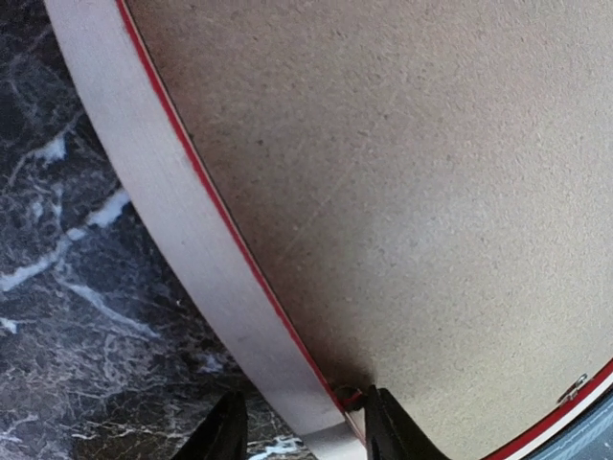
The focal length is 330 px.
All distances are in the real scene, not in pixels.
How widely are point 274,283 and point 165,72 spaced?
57 millimetres

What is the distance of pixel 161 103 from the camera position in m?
0.060

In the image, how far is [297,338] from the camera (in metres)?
0.082

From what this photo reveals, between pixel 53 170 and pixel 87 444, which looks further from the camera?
pixel 87 444

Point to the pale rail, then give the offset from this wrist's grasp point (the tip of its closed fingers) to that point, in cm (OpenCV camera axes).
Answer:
(163,192), offset (-3.0, -6.2, -2.8)

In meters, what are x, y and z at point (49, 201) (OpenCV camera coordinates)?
(-0.073, -0.009, 0.077)

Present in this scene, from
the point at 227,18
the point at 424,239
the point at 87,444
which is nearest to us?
the point at 227,18

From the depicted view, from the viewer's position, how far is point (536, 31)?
2.72 inches

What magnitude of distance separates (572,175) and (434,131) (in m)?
0.060

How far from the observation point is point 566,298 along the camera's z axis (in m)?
0.099

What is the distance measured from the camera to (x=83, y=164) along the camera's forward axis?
0.250ft

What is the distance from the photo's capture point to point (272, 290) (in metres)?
0.082

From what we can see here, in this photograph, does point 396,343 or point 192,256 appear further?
point 396,343

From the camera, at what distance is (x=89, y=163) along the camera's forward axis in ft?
0.251

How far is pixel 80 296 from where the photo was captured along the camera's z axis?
8.7 cm

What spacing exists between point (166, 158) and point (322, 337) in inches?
2.42

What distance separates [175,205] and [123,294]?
1.72 inches

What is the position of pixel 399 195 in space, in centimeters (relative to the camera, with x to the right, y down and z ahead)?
(2.6, -0.9, 8.0)
